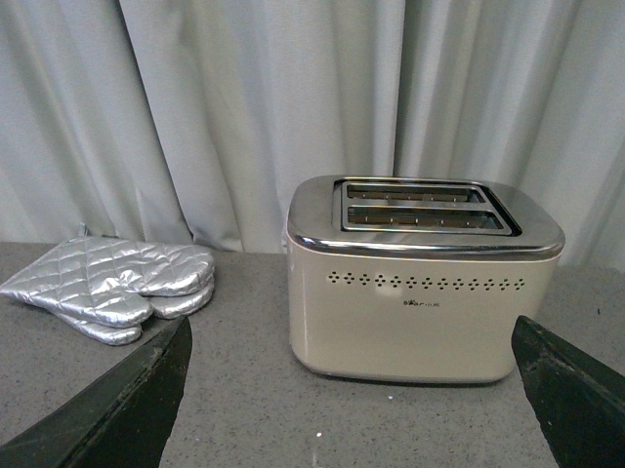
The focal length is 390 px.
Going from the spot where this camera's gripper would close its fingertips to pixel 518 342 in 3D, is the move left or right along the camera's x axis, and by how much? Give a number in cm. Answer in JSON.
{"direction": "right", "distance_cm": 4.4}

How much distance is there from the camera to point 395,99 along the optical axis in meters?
0.505

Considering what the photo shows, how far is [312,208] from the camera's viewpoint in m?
0.376

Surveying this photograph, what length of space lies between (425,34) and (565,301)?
0.407 m

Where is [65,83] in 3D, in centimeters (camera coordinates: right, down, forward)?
(-32.3, -20.3, 50.3)

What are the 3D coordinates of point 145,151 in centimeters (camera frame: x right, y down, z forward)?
(-23.4, -12.2, 54.1)

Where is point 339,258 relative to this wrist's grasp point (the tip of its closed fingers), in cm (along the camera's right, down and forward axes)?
(1.4, -0.5, 23.0)

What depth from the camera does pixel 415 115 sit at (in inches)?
20.51

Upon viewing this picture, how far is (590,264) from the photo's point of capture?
2.049 ft

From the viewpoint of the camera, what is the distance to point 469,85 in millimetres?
539

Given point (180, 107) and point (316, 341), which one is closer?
point (316, 341)

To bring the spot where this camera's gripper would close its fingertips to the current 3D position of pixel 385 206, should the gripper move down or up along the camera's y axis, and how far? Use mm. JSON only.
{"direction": "up", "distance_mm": 55}

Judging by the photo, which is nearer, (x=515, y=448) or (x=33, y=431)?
(x=33, y=431)

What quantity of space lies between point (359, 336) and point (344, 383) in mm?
76

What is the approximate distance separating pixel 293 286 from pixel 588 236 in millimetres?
491

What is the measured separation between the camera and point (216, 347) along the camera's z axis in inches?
18.25

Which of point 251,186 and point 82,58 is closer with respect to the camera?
point 82,58

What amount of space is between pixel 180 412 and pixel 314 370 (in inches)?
5.62

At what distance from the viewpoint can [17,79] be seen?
1.664 feet

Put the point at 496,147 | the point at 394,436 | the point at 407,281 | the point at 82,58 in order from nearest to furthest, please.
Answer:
the point at 407,281, the point at 394,436, the point at 82,58, the point at 496,147

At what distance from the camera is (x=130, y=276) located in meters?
0.517

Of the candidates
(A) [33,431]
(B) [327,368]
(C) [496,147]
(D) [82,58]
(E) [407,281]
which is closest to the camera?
(A) [33,431]

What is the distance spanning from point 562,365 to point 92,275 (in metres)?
0.562

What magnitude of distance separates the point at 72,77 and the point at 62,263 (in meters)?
0.253

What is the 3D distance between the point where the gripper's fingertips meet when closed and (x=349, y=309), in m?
0.265

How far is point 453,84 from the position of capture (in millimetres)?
527

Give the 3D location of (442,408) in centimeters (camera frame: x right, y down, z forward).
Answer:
(13.3, 17.4, 39.5)
